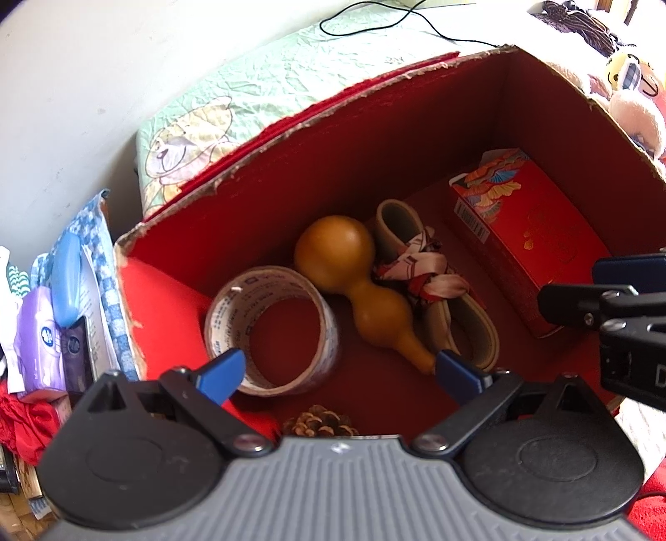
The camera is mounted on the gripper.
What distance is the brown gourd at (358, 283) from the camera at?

21.3 centimeters

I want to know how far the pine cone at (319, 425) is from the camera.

18.4 centimeters

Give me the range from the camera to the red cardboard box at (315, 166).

17.8 centimeters

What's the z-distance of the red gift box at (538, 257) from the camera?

18.4 centimeters

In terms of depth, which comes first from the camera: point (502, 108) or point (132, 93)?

point (502, 108)

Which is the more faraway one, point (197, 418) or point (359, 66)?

point (359, 66)

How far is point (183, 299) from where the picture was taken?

19.4 centimeters

